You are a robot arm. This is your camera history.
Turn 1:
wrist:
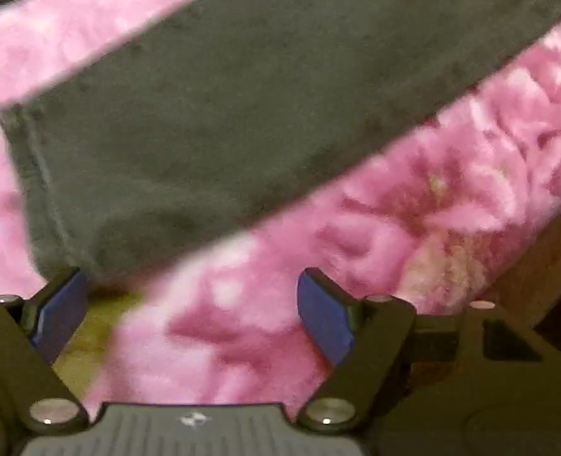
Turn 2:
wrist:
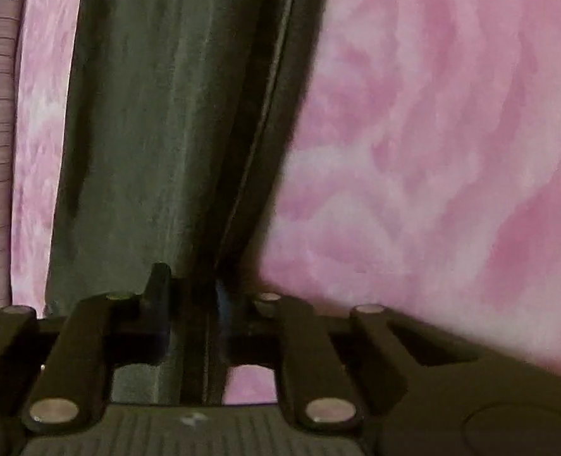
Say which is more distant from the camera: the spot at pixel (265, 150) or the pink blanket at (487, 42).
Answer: the spot at pixel (265, 150)
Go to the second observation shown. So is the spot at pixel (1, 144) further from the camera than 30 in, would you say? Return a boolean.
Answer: false
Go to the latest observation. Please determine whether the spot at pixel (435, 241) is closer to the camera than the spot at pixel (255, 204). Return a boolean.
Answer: true
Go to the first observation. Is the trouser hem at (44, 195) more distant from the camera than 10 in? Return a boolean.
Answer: false
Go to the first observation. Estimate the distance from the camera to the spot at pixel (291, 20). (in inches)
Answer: roughly 9.7 in
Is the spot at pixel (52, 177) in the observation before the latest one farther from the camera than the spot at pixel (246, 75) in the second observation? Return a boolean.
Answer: true
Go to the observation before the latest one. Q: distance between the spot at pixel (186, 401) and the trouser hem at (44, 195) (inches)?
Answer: roughly 4.8 in
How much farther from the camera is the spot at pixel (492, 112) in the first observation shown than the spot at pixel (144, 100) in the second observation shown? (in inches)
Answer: 1.3 in
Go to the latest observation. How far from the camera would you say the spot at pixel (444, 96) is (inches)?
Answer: roughly 3.0 in
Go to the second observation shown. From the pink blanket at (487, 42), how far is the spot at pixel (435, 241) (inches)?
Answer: roughly 1.4 in
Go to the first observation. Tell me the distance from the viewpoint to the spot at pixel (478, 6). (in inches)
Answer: roughly 9.0 in
